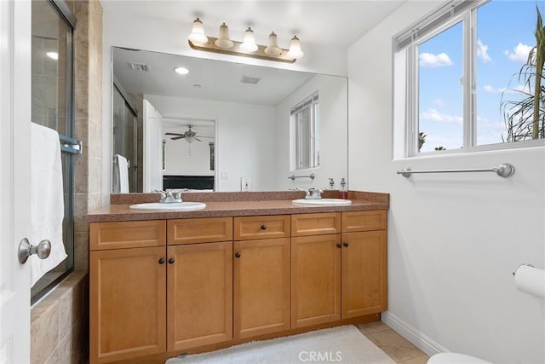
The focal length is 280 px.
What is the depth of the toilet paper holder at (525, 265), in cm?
124.9
